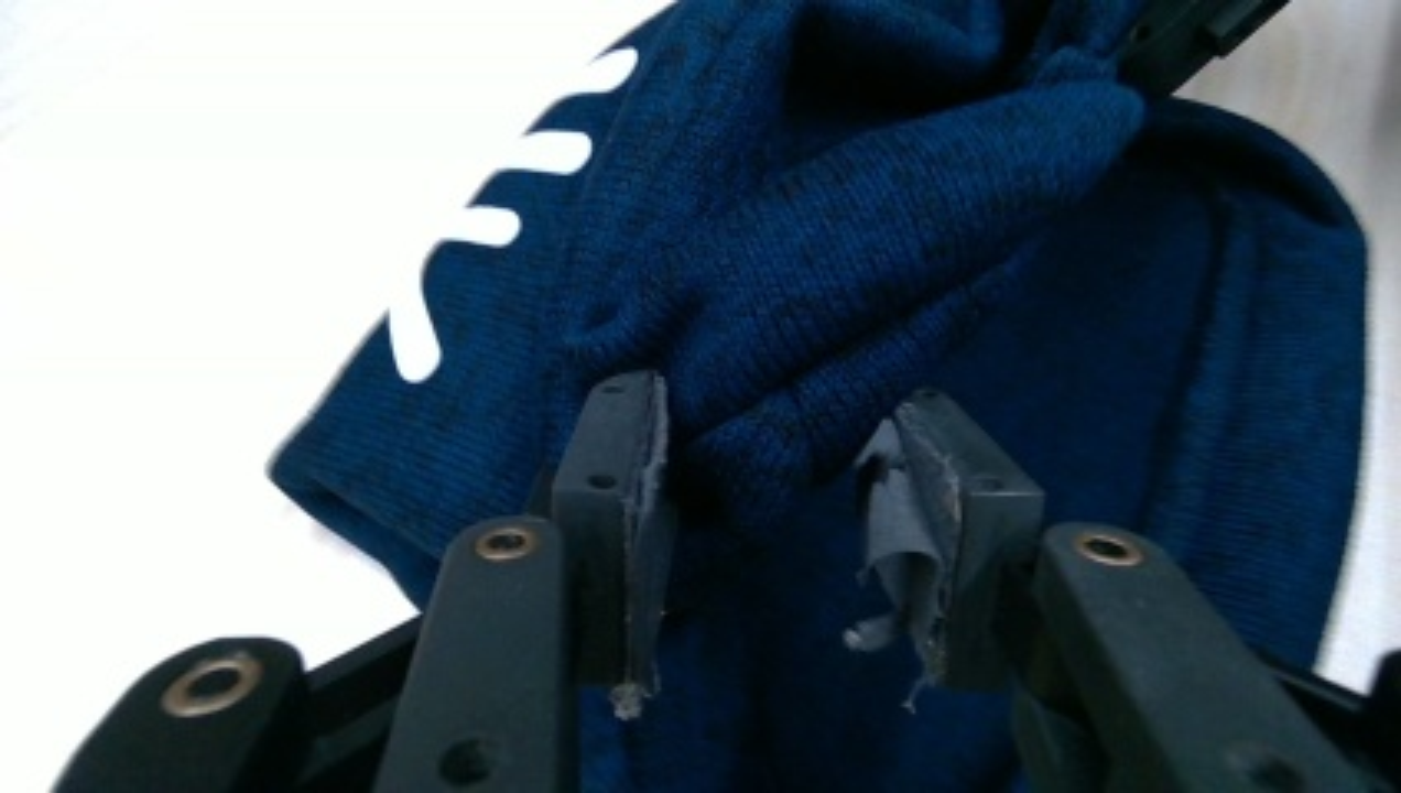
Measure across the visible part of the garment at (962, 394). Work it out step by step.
Actual size ~ 22.6 cm
Edge pixels: (328, 394), (1359, 394)
Size in the image = 1359 - 328 = 1031 px
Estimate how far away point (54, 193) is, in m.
0.23
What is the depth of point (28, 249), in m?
0.21
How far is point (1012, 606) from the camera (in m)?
0.07
